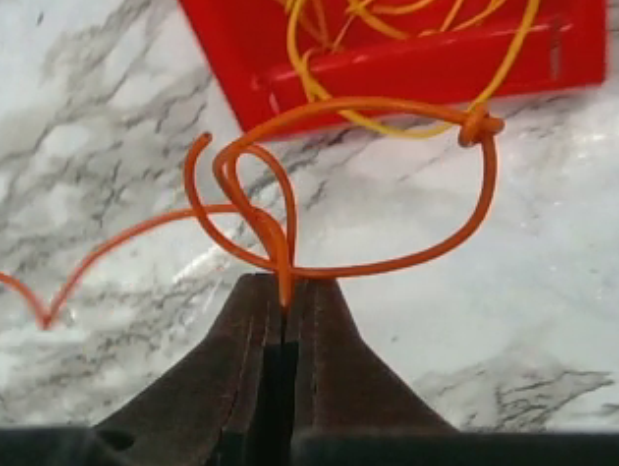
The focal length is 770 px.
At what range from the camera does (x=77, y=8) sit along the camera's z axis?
1.039 ft

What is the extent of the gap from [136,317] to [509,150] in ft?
0.515

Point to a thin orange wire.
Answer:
(476, 128)

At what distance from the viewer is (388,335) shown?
0.925ft

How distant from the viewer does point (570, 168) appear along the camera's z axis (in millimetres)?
266

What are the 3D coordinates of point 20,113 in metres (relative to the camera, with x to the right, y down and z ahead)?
(-0.121, -0.050, 0.323)

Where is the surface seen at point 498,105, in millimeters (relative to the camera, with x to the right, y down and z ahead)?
(67, -46, 272)

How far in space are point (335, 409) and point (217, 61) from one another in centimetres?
17.3

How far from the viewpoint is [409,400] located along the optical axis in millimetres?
87

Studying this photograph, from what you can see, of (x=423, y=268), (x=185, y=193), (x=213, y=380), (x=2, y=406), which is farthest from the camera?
(x=2, y=406)

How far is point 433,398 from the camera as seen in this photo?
27.8 centimetres

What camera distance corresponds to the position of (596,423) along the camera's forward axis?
0.263 m

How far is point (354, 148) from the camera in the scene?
0.938 feet

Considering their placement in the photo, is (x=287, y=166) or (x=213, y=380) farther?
(x=287, y=166)

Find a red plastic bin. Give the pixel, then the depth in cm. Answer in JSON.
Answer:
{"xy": [555, 50], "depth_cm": 22.7}

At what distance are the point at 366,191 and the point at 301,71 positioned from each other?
6.0cm

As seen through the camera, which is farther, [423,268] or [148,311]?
[148,311]

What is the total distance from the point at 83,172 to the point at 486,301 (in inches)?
6.59

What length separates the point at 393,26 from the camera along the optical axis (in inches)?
10.46
